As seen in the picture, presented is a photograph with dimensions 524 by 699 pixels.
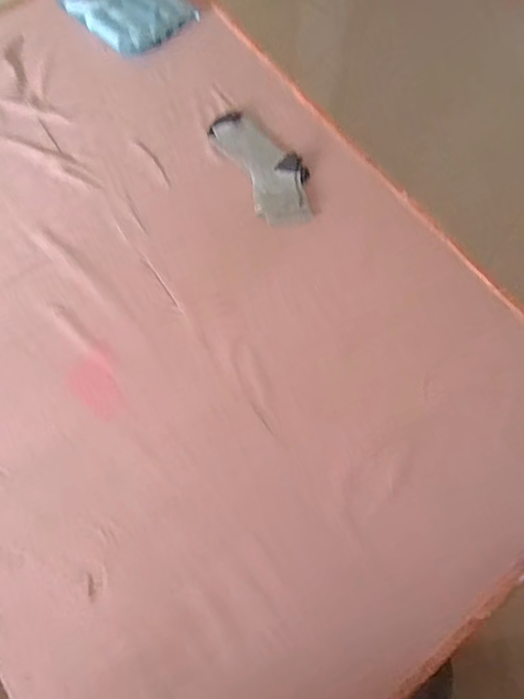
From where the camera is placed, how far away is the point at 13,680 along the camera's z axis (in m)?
0.653

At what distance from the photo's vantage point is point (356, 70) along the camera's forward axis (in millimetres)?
1995

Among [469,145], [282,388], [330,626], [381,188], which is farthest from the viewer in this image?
[469,145]

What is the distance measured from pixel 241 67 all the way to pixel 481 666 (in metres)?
1.338

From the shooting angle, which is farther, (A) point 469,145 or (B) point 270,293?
(A) point 469,145

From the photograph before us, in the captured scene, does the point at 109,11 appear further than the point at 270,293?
Yes

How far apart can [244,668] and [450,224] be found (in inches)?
70.48

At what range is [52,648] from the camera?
26.25 inches

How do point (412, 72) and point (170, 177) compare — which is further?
point (412, 72)

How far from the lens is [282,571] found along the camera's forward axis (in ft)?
2.265

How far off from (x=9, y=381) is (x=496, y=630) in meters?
1.071

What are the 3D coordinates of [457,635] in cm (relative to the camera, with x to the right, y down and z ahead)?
(26.8, 39.1, 68.4)

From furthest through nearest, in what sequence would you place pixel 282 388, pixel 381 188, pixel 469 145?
1. pixel 469 145
2. pixel 381 188
3. pixel 282 388

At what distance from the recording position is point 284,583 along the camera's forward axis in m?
0.687

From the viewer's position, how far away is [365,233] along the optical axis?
89.6 cm

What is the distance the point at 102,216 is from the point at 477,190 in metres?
1.511

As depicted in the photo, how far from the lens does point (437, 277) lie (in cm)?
86.9

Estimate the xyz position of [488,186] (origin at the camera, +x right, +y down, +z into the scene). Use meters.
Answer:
(0.842, -0.606, 1.801)

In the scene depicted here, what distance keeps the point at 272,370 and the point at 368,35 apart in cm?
173.5

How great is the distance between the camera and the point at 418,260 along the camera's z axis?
2.876 feet

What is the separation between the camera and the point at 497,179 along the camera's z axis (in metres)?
1.762

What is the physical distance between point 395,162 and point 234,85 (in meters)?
1.233

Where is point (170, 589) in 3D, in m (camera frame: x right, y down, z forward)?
(-0.130, 0.340, 0.700)
